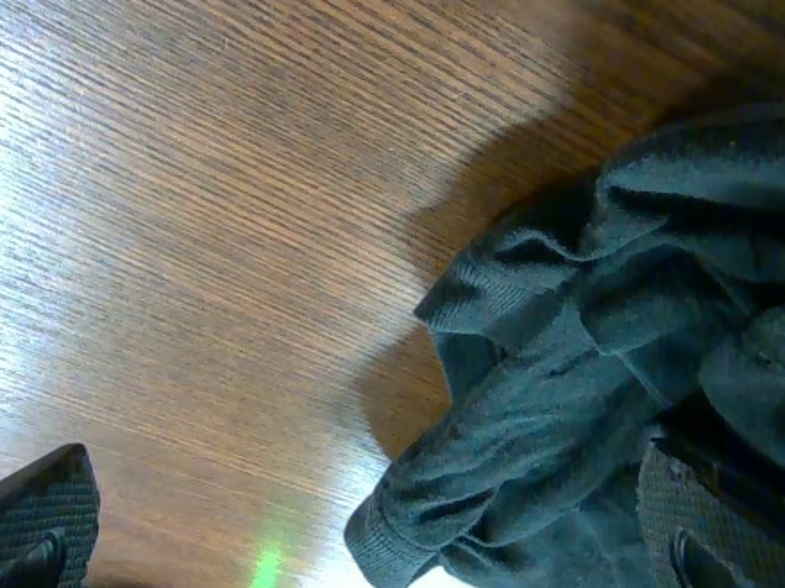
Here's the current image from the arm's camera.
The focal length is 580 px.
the grey cotton garment at (721, 274) sideways distance from gripper:
2.7 in right
distance camera to the grey cotton garment at (721, 274):
4.4 in
gripper line to the grey cotton garment at (721, 274), vertical (wrist cam):
0.8 in up
